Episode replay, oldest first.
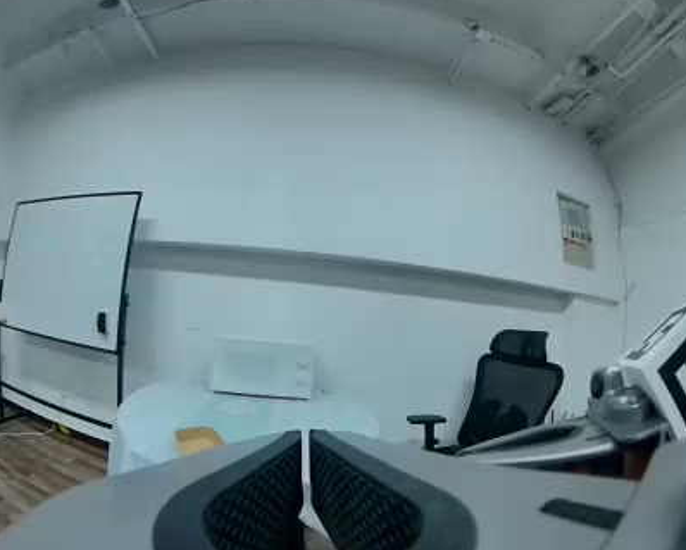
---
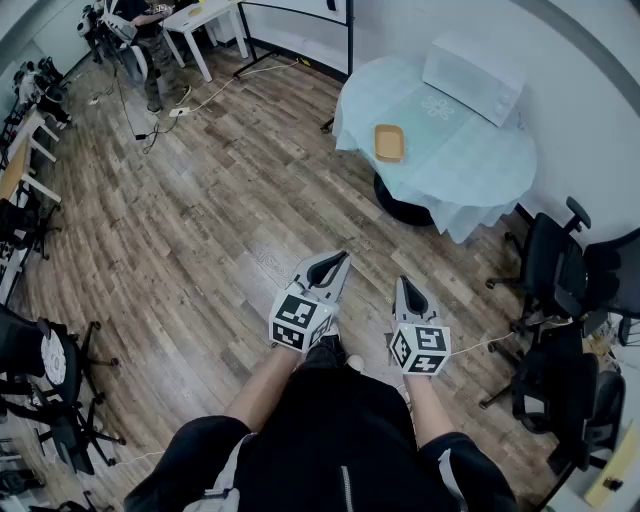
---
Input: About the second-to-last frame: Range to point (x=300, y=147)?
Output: About 1.5 meters.
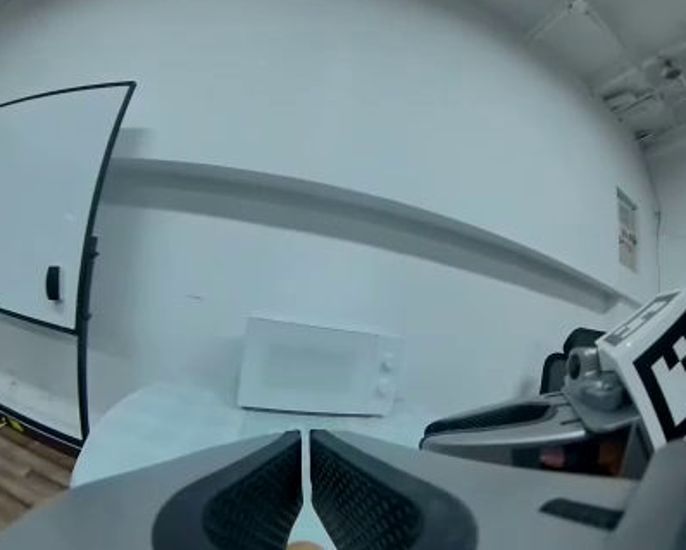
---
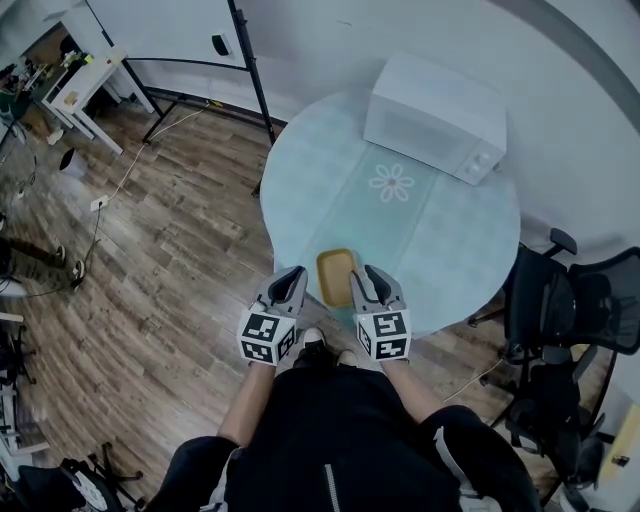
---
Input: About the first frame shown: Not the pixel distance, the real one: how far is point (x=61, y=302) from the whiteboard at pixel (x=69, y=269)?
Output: About 0.2 meters.
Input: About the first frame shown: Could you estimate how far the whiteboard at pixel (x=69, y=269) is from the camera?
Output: About 1.0 meters.
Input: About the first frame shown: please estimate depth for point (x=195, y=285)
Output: About 1.4 meters.
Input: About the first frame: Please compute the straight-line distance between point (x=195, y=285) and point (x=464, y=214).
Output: About 1.7 meters.
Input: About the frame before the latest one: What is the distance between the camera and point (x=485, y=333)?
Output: About 1.2 meters.
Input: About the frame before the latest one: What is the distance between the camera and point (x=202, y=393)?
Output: About 0.6 meters.
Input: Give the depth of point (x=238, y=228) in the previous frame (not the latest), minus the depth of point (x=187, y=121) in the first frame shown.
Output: -0.4 meters.
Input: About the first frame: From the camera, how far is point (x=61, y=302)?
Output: About 1.0 meters.
